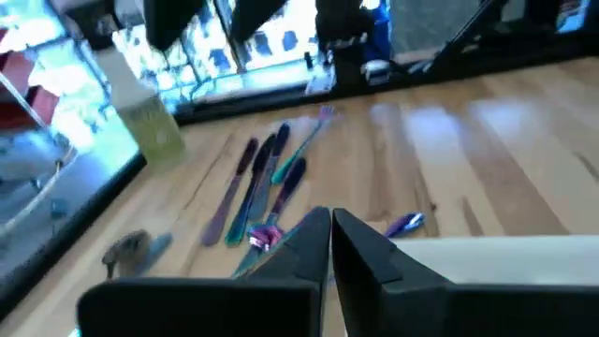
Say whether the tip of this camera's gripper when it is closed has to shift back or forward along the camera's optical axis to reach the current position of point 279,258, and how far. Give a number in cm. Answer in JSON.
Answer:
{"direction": "back", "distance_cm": 4.2}

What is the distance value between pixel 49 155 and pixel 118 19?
3138 mm

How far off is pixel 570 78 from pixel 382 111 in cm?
26.0

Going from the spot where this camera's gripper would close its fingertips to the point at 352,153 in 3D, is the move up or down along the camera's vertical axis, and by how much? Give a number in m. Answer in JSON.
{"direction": "up", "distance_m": 0.042}

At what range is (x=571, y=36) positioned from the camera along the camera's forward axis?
46.8 centimetres

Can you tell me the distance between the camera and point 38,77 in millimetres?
2810

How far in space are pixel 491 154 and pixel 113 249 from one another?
45.2cm

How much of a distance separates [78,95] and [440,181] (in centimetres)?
380.4

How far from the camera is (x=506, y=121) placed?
1.254ft

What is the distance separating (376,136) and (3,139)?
370.2 centimetres

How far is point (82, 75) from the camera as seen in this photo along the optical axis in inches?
123.08

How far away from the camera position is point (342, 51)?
1.677 feet

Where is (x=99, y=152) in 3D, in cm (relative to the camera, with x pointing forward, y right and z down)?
(266.3, -179.7, -16.9)

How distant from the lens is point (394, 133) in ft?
1.393

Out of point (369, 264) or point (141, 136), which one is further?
point (141, 136)

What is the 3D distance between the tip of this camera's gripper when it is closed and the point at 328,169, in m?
0.288

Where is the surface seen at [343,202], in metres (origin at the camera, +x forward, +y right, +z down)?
(0.341, 0.047, 0.035)

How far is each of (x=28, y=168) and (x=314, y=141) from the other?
3.127m

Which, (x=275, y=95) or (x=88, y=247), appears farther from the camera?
(x=275, y=95)

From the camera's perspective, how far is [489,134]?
0.370 m

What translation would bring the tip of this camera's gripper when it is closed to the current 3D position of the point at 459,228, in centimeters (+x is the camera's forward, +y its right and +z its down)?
(16.6, 13.3, 3.4)

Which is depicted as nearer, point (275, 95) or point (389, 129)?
point (389, 129)

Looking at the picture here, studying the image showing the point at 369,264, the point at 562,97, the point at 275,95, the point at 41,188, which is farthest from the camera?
the point at 41,188

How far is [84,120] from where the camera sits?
123.13 inches

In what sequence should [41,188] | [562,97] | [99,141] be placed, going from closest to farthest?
1. [562,97]
2. [41,188]
3. [99,141]

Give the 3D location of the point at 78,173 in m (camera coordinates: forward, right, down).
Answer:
(2.384, -1.782, 0.019)

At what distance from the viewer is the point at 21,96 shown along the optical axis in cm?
263.0
